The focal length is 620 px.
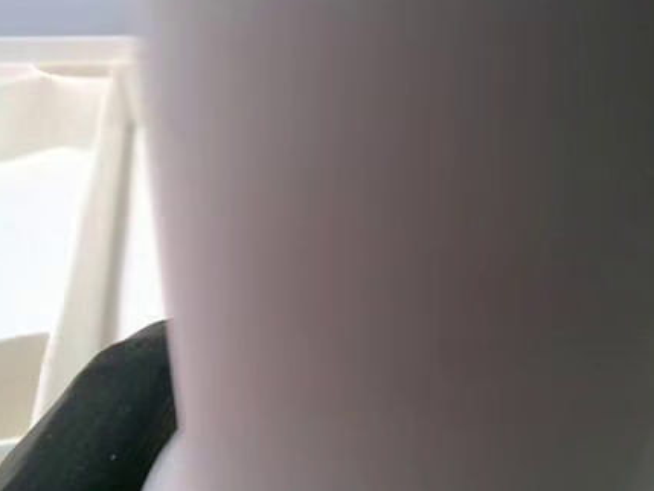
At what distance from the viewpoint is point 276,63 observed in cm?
6.2

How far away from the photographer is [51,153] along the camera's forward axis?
273 mm

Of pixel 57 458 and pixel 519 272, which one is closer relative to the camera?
pixel 519 272

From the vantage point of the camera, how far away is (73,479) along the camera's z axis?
5.7 centimetres

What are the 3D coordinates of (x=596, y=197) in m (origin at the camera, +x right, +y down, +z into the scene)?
(0.018, -0.003, 0.041)

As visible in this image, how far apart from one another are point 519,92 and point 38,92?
0.279 m

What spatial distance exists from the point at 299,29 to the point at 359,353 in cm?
3.0

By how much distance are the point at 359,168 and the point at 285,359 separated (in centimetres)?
1.6

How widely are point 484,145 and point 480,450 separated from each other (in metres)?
0.023

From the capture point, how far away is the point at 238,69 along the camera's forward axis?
66 millimetres

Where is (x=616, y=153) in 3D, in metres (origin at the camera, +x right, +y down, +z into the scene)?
(0.021, -0.007, 0.043)

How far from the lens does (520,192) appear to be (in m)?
0.041

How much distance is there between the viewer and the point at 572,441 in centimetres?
4.3

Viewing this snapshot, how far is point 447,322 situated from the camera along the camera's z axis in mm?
41

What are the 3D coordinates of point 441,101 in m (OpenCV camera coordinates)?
(0.009, -0.011, 0.048)

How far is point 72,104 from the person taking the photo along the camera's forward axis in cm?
27.7

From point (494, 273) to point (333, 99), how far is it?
24mm

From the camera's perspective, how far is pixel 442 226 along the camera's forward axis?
0.042 metres
